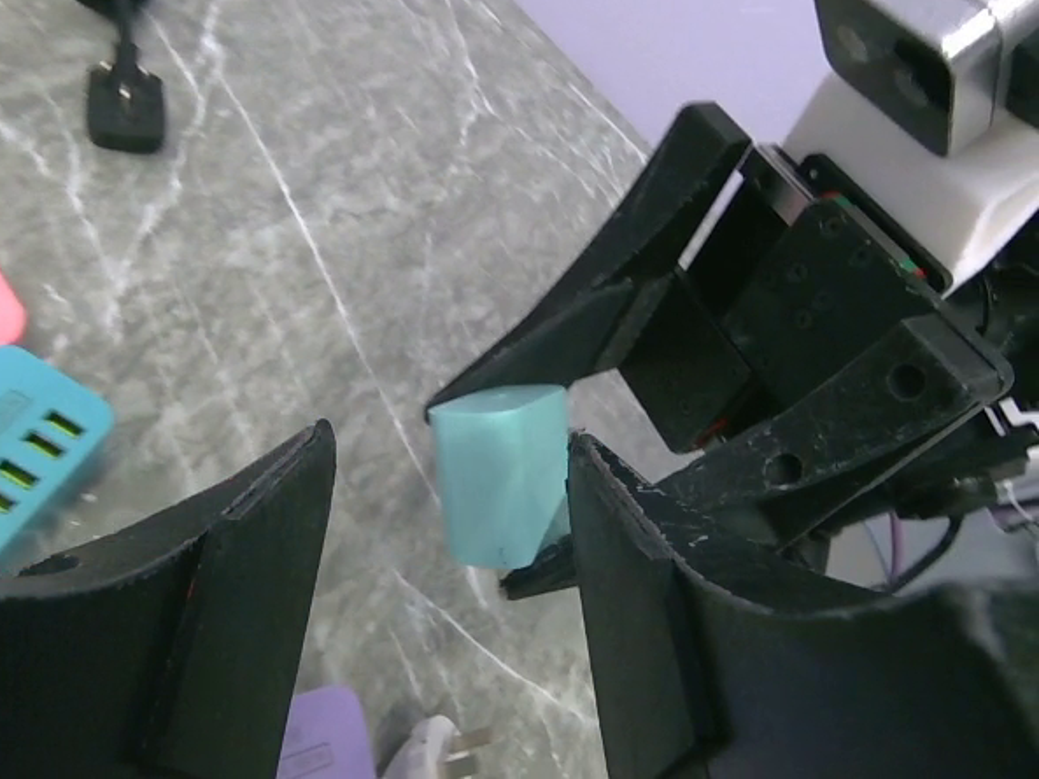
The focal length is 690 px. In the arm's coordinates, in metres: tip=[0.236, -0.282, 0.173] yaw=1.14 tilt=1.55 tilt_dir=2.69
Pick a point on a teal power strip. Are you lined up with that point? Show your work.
Teal power strip: pixel (13, 433)
Where the gripper would land if it went straight down: (239, 628)
Error right in the image ≈ -0.092 m
Error up in the image ≈ 0.038 m
Image right, in the arm's axes = (cos(yaw), sin(yaw)) = (cos(1.14), sin(1.14)) = (0.418, 0.909)
Image up, in the arm's axes = (-sin(yaw), cos(yaw)) = (-0.909, 0.418)
Move = error right × image right + error up × image up = -0.092 × (0.418, 0.909) + 0.038 × (-0.909, 0.418) = (-0.073, -0.068) m
Goal = tip + move = (0.236, -0.282) + (-0.073, -0.068) = (0.163, -0.350) m
Length of the move = √((-0.073)² + (-0.068)²) = 0.100 m
Lined up (within 0.02 m)? 0.100 ≥ 0.02, so no
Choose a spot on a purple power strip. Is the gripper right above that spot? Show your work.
Purple power strip: pixel (328, 736)
Where the gripper would land if it went straight down: (239, 628)
Error right in the image ≈ 0.030 m
Error up in the image ≈ -0.037 m
Image right, in the arm's axes = (cos(yaw), sin(yaw)) = (cos(1.14), sin(1.14)) = (0.418, 0.909)
Image up, in the arm's axes = (-sin(yaw), cos(yaw)) = (-0.909, 0.418)
Move = error right × image right + error up × image up = 0.030 × (0.418, 0.909) + (-0.037) × (-0.909, 0.418) = (0.046, 0.012) m
Goal = tip + move = (0.236, -0.282) + (0.046, 0.012) = (0.282, -0.270) m
Length of the move = √(0.046² + 0.012²) = 0.048 m
Lined up (within 0.02 m)? 0.048 ≥ 0.02, so no
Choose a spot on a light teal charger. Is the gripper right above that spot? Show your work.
Light teal charger: pixel (500, 436)
Where the gripper would land if it went straight down: (239, 628)
Error right in the image ≈ 0.021 m
Error up in the image ≈ 0.014 m
Image right, in the arm's axes = (cos(yaw), sin(yaw)) = (cos(1.14), sin(1.14)) = (0.418, 0.909)
Image up, in the arm's axes = (-sin(yaw), cos(yaw)) = (-0.909, 0.418)
Move = error right × image right + error up × image up = 0.021 × (0.418, 0.909) + 0.014 × (-0.909, 0.418) = (-0.004, 0.025) m
Goal = tip + move = (0.236, -0.282) + (-0.004, 0.025) = (0.232, -0.257) m
Length of the move = √((-0.004)² + 0.025²) = 0.025 m
Lined up (within 0.02 m)? 0.025 ≥ 0.02, so no
